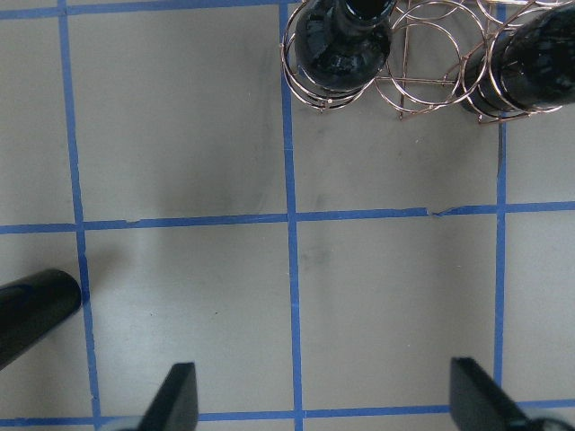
<question>Given the gripper's current pointing direction, how far ahead of the fingertips is the bottle @ <342, 35>? Answer in a sentence.</question>
<answer>Looking down the gripper's axis, the fingertips are behind the bottle @ <342, 35> by 4.6 in.</answer>
<question>Relative to the gripper's current aim, how far over and up or down is the bottle @ <342, 35>? Answer in a sentence.</question>
<answer>To face the bottle @ <342, 35> head-on, the hand should translate 0.8 in right and 6.4 in up.</answer>
